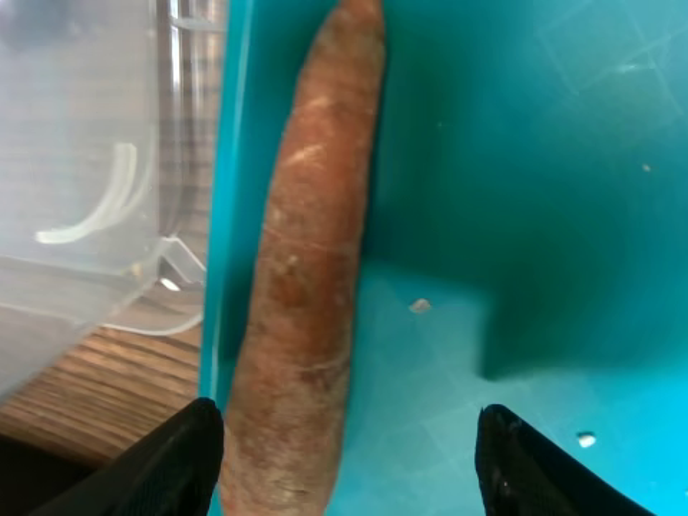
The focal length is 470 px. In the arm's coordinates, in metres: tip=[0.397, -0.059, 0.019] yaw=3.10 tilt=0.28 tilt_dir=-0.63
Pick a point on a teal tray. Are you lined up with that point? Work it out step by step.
Teal tray: pixel (589, 214)
Spot straight below the gripper: (358, 392)
Gap right in the picture ≈ 0.044 m
Gap up in the picture ≈ 0.042 m
Picture right, in the arm's axes = (cos(yaw), sin(yaw)) = (cos(3.10), sin(3.10)) = (-0.999, 0.042)
Picture up, in the arm's axes = (-sin(yaw), cos(yaw)) = (-0.042, -0.999)
Move = gap right × picture right + gap up × picture up = 0.044 × (-0.999, 0.042) + 0.042 × (-0.042, -0.999) = (-0.046, -0.040) m
Goal = tip + move = (0.397, -0.059) + (-0.046, -0.040) = (0.351, -0.099) m
Distance to move = √((-0.046)² + (-0.040)²) = 0.061 m
Lined up (within 0.02 m)? 0.061 ≥ 0.02, so no
